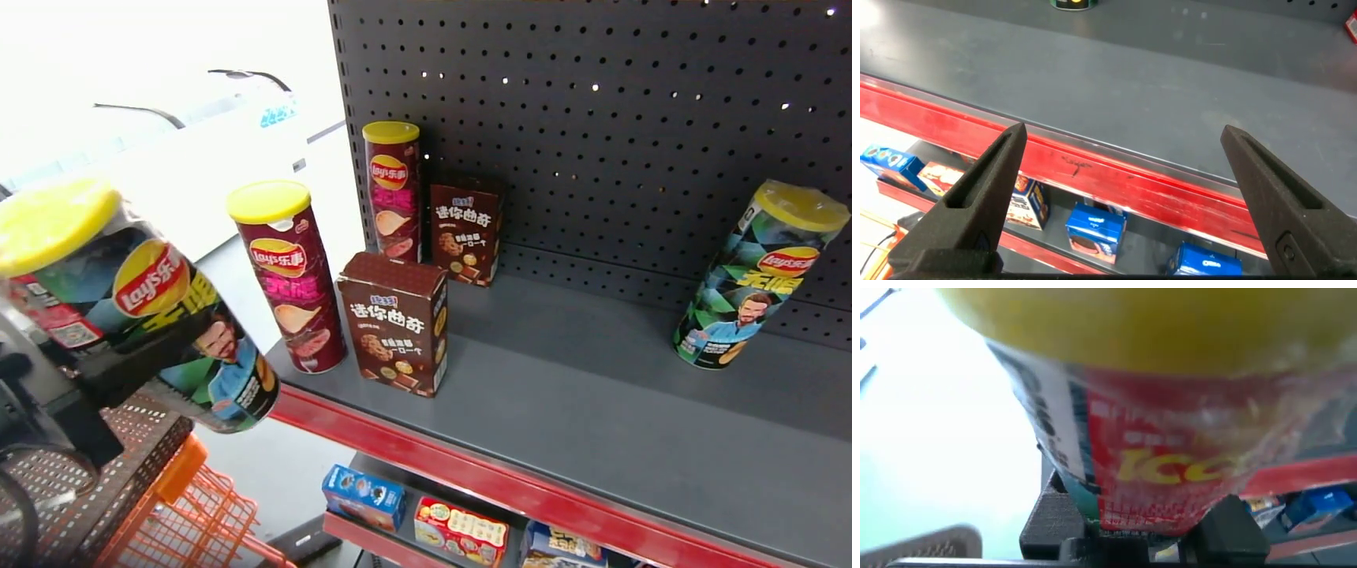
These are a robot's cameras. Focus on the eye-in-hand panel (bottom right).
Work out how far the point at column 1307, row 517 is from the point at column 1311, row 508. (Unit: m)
Estimated: 0.026 meters.
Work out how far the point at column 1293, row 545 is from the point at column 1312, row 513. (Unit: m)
Estimated: 0.132 meters.
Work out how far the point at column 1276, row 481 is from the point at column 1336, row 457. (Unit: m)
Estimated: 0.083 meters.
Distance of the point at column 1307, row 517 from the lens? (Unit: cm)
59.8 centimeters from the camera.
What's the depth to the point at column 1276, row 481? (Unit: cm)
Roughly 33.7 centimeters from the viewpoint.
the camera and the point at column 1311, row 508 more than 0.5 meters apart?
Yes
